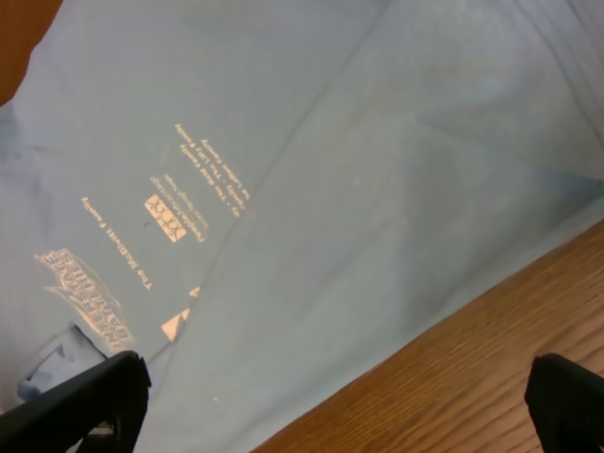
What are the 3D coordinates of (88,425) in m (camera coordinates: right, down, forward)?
(-0.039, 0.036, 0.077)

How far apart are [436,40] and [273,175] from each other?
0.134 meters

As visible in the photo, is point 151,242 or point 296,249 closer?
point 296,249

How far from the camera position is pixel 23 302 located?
0.443 metres

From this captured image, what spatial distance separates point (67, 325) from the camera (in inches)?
16.64

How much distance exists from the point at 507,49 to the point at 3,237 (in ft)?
1.561

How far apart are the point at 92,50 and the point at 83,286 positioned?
20.9cm

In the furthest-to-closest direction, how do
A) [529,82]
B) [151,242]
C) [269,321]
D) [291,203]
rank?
[151,242]
[269,321]
[291,203]
[529,82]

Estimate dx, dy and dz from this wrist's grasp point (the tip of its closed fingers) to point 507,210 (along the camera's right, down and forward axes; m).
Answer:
(0.113, -0.044, 0.135)

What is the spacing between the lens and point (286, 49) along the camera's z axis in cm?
26.3

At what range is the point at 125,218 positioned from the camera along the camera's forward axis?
0.355 meters

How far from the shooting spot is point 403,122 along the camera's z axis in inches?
9.55

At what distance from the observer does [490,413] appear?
26.3 cm

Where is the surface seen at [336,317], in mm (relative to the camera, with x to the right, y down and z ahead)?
(26, 66, 294)

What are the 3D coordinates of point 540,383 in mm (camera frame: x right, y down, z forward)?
(53, 35, 86)

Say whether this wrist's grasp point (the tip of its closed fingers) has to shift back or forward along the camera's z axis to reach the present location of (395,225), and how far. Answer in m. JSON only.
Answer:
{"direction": "forward", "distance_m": 0.165}

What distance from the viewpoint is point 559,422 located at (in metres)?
0.079

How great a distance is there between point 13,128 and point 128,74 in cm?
14.8

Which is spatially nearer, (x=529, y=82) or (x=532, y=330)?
(x=529, y=82)

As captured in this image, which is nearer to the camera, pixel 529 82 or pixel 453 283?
pixel 529 82

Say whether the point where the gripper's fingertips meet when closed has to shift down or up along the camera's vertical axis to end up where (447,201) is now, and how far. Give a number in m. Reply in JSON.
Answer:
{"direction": "up", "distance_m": 0.049}

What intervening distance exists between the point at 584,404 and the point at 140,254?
1.129 ft

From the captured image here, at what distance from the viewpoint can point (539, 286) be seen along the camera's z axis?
232 mm

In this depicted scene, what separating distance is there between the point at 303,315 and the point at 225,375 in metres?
0.100

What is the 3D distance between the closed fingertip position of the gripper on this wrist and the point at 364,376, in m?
0.219

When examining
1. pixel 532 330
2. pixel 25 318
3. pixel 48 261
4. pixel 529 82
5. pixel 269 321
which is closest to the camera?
pixel 529 82

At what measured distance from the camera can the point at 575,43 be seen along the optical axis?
0.197 meters
